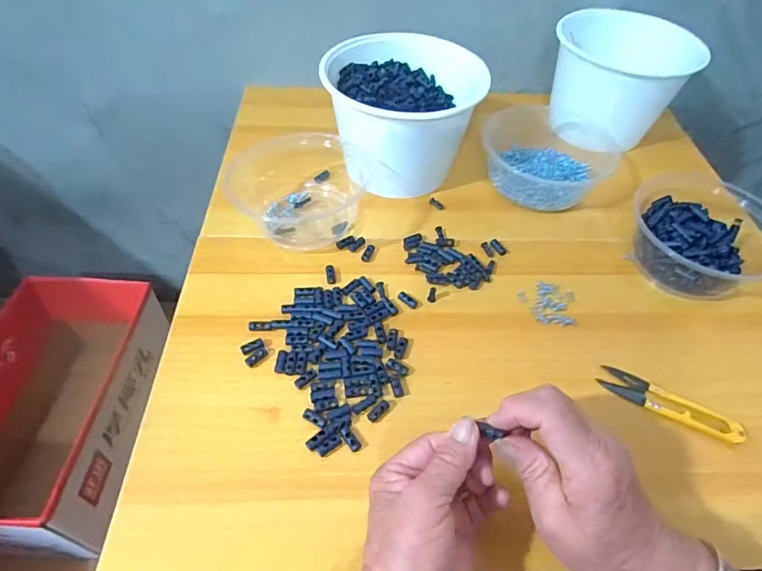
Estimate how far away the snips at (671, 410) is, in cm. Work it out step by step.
Endpoints: (601, 369), (746, 435)
Real span ≈ 12.4 cm
Span in pixels = sqrt((746 - 601)^2 + (435 - 369)^2) = 159 px
Focal length ≈ 470 px
Distance from the camera = focal length * real span / span in pixels = 470 * 12.4 / 159 = 36.7 cm
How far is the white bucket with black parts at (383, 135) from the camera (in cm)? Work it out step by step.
Endpoints: (318, 76), (490, 76)
Real span ≈ 18.7 cm
Span in pixels = 490 - 318 = 172 px
Distance from the camera = focal length * real span / span in pixels = 470 * 18.7 / 172 = 51.1 cm
